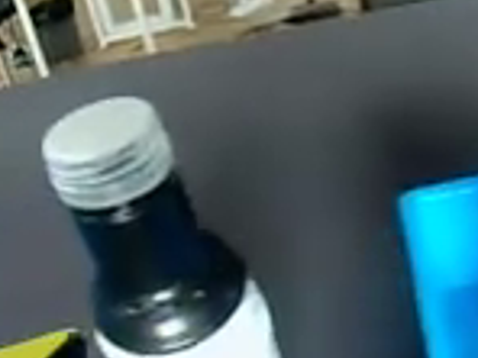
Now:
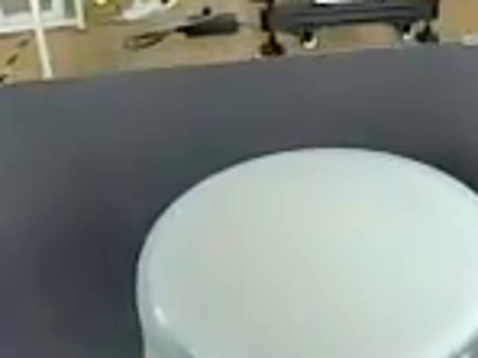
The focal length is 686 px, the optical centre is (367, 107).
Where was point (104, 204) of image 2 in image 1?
hidden
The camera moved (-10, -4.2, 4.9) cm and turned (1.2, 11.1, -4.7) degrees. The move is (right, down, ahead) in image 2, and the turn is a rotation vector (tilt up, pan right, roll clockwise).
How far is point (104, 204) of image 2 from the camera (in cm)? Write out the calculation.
Same point in image 1: hidden, so can't triangulate
Estimated depth ≈ 48.1 cm
